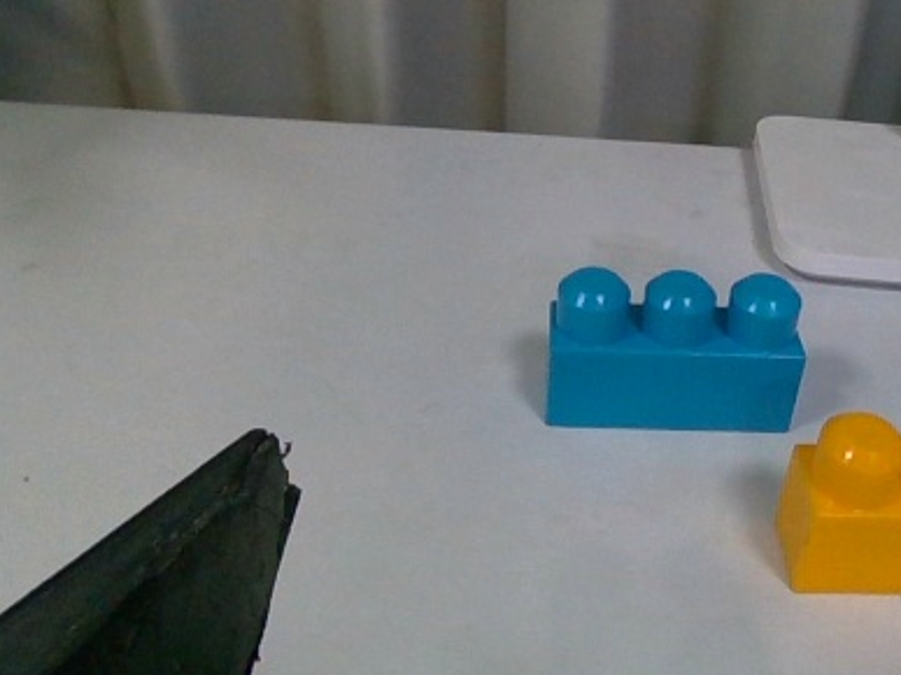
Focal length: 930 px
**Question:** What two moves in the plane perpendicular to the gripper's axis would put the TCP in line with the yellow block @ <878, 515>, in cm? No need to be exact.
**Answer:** 8 cm right; 13 cm down.

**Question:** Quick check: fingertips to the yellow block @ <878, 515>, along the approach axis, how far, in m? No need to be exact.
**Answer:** Around 0.13 m.

